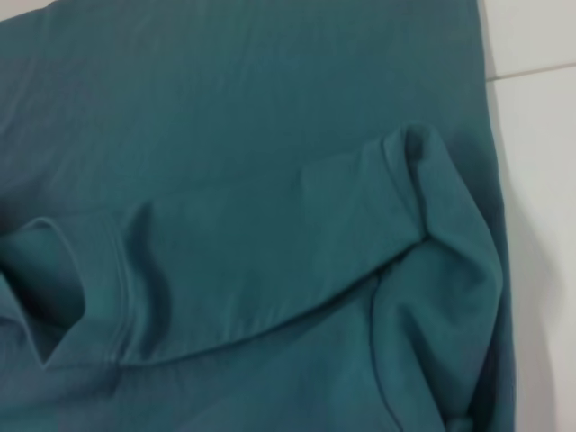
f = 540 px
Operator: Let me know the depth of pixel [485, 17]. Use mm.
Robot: about 317 millimetres
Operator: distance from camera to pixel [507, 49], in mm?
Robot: about 299 millimetres
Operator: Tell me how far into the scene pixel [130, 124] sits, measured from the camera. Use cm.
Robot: about 37.9 centimetres
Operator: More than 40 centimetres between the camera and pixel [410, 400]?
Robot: no
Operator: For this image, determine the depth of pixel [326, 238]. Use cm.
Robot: about 27.3 centimetres
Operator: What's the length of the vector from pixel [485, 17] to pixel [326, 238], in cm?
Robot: about 16.3 centimetres
